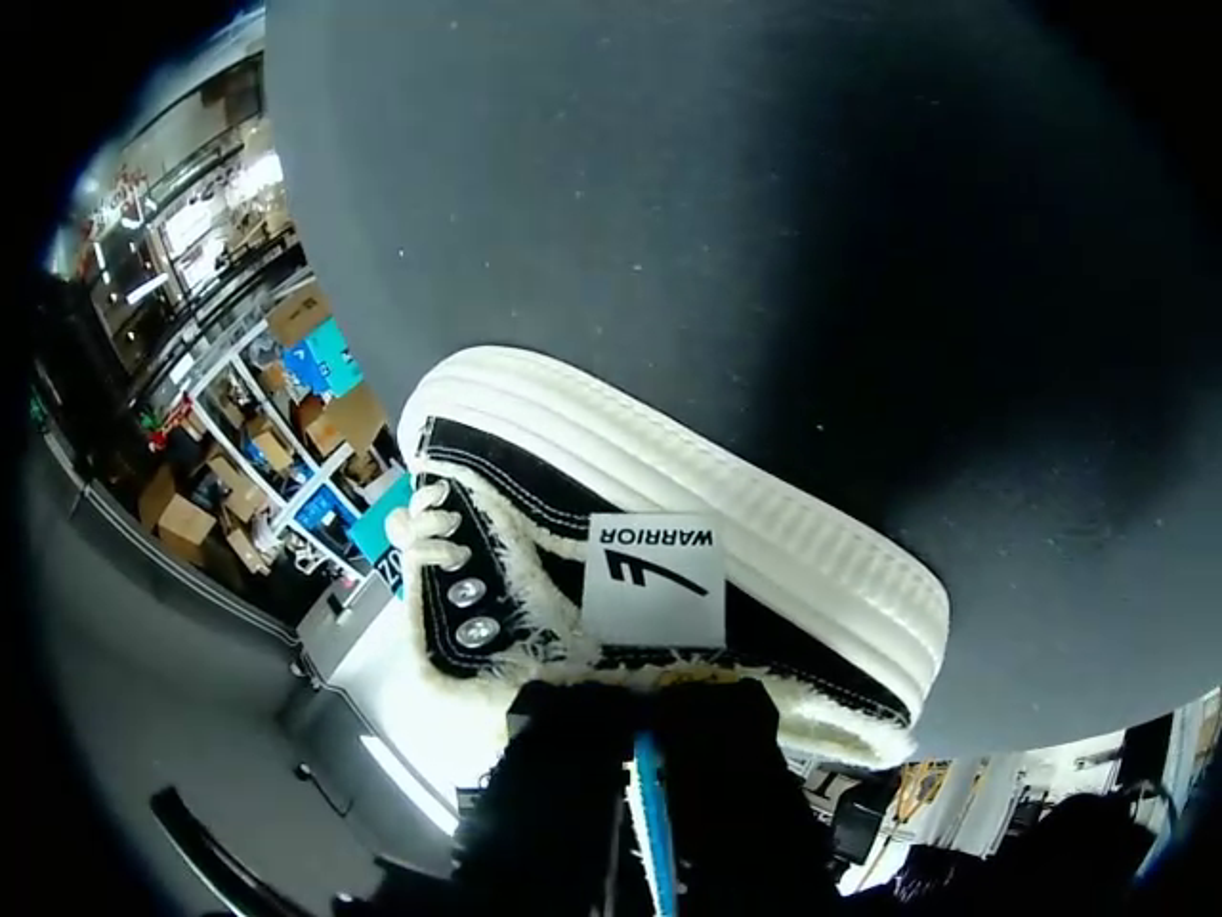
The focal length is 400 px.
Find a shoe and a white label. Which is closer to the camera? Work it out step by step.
Shoe: at (520, 444), depth ≈ 12.8 cm
White label: at (655, 564), depth ≈ 10.4 cm
Comparison: 10.4 < 12.8
Closer to the camera: white label
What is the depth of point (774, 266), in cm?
6.7
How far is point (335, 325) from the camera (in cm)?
94.2
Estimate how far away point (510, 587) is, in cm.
11.0
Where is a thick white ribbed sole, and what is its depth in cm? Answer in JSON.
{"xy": [829, 574], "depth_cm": 9.2}
